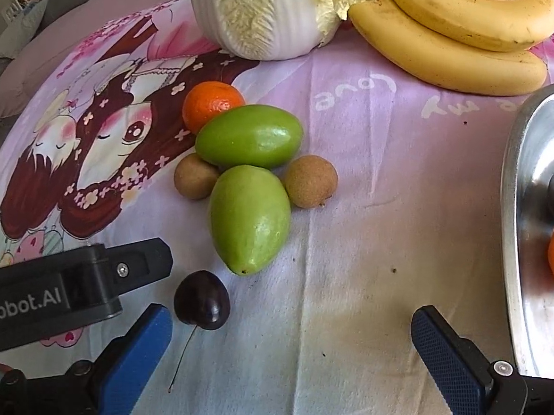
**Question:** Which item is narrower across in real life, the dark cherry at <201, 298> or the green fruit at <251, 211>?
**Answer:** the dark cherry

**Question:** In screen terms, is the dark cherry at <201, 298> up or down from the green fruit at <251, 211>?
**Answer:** down

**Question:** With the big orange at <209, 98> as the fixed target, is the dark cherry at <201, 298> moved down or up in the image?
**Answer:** up

